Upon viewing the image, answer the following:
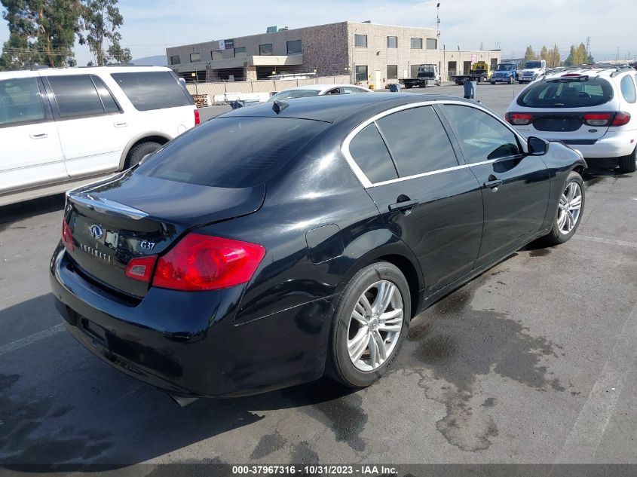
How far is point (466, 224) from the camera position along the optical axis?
3658 millimetres

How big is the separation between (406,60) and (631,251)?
70428mm

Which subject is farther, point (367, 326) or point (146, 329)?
point (367, 326)

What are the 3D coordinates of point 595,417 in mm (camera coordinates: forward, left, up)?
(2766, -1482, -957)

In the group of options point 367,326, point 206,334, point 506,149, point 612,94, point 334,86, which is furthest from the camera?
point 334,86

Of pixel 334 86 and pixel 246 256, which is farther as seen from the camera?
pixel 334 86

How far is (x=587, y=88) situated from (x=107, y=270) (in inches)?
296

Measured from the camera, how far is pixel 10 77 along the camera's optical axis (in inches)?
263

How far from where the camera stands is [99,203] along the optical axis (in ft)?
9.11

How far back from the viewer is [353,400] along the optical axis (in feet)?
9.89

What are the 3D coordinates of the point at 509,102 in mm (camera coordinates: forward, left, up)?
(25656, -9477, 6780)

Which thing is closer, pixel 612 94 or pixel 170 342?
pixel 170 342

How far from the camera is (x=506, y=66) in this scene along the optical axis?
51844mm

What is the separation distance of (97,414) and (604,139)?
24.3 ft

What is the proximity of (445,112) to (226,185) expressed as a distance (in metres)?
1.86

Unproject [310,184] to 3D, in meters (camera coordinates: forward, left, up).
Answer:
(2.78, 0.04, 0.29)

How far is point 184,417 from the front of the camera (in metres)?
2.94

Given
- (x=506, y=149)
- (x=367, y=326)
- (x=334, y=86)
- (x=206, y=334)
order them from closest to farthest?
1. (x=206, y=334)
2. (x=367, y=326)
3. (x=506, y=149)
4. (x=334, y=86)

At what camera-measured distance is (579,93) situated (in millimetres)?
7664

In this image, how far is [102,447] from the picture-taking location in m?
2.71

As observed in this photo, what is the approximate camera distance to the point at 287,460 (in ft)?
8.43

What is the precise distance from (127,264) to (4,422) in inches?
50.7

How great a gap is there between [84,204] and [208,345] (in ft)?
3.80
